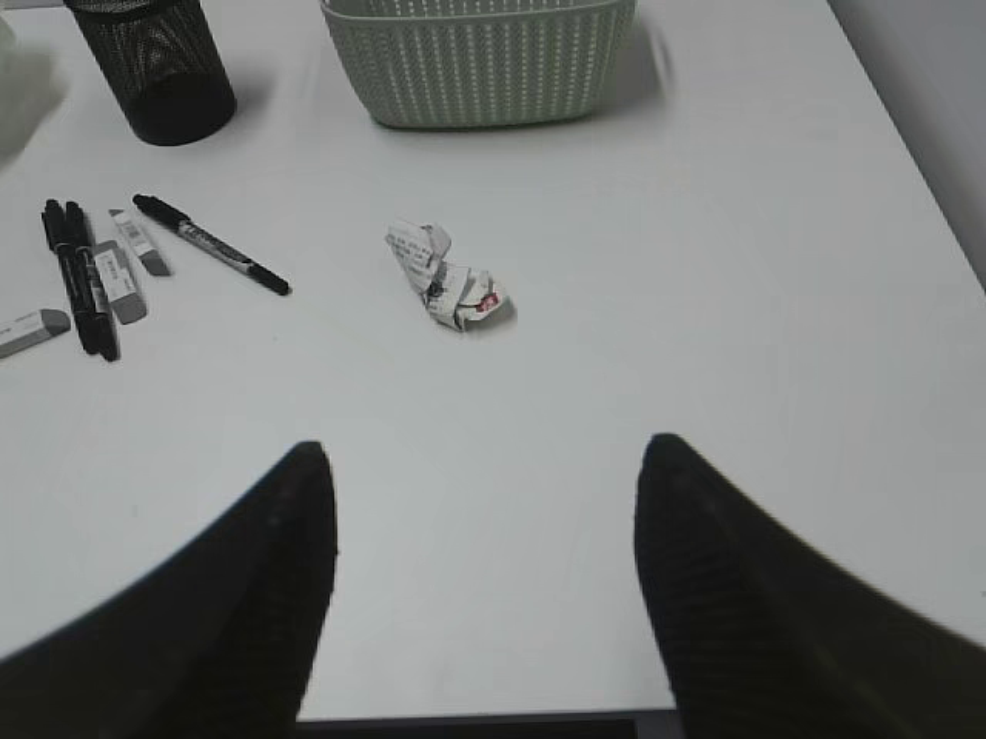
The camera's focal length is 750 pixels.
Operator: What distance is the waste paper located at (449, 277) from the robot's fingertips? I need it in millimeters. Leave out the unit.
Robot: 310
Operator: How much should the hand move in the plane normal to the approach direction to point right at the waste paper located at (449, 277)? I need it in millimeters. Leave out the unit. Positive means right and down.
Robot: [-17, 70]
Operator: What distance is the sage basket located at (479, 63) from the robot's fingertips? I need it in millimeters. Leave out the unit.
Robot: 405
